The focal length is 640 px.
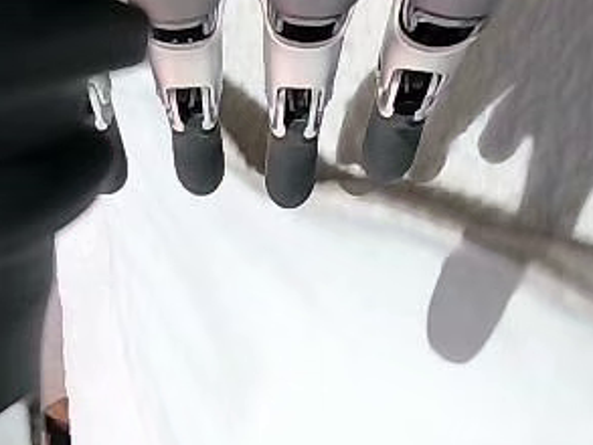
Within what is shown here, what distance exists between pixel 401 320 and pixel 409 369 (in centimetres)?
2.1

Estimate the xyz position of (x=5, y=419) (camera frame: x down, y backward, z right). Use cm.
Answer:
(2.2, -6.8, -3.4)

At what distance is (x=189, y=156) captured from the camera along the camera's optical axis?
0.606 ft

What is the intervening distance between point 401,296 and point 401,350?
0.024m

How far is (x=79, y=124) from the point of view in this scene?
67mm

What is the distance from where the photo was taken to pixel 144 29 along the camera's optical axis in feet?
0.228

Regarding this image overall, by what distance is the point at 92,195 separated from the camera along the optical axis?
6.8 cm

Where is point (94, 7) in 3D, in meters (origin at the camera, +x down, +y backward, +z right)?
(-0.019, -0.062, -0.019)

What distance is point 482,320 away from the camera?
222mm

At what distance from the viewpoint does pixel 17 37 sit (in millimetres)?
54

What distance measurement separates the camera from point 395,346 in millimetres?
253

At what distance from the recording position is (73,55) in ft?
0.196

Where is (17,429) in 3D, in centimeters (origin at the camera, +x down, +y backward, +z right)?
(2.4, -7.0, -3.3)

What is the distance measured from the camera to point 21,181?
60mm
